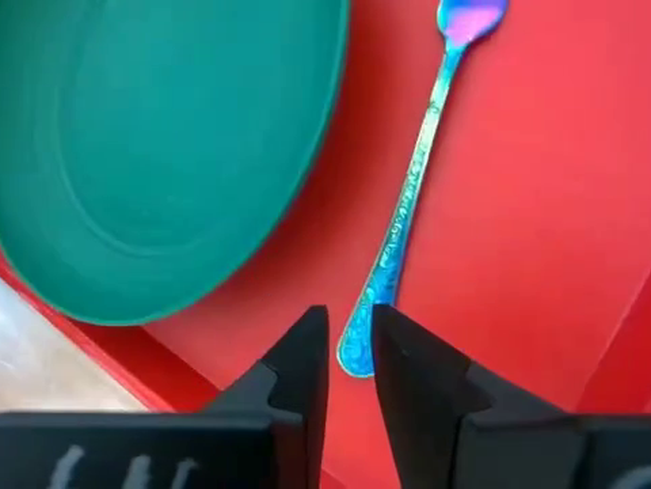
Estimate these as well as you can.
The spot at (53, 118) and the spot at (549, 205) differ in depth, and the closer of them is the spot at (549, 205).
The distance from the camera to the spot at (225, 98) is 0.218 m.
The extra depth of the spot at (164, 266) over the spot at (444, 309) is 0.052 m.
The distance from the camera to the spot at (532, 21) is 0.168 m.
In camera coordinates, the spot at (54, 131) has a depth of 0.260 m.
